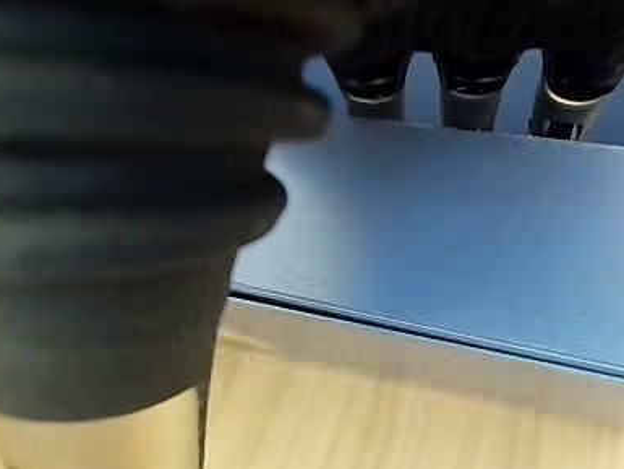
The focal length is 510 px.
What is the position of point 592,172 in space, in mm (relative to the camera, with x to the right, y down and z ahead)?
(71, -15, 127)

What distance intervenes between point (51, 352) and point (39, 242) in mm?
12

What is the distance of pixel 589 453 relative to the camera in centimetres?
21.1

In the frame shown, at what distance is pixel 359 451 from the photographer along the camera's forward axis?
233mm

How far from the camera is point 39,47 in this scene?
51mm

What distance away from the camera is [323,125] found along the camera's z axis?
79mm

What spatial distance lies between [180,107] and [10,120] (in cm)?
1.6

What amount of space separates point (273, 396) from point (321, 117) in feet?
0.677

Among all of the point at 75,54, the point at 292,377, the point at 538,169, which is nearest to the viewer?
the point at 75,54

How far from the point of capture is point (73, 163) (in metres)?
0.057

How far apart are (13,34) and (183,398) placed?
41 mm

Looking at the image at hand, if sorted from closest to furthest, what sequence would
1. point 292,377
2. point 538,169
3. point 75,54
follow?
point 75,54, point 538,169, point 292,377

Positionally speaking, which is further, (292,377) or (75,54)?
(292,377)

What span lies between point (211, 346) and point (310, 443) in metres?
0.192

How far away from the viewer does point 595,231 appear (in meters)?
0.116

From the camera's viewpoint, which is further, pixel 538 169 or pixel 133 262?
pixel 538 169

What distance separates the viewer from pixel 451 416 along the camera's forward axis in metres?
0.233

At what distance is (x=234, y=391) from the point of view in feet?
0.859

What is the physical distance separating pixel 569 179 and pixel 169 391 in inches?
4.21

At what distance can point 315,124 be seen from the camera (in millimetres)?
75

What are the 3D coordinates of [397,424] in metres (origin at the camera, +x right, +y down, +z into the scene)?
(0.041, 0.092, 0.236)

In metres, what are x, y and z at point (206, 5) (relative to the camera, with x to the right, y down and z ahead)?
(-0.010, -0.022, 0.056)

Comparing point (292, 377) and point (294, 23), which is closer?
point (294, 23)
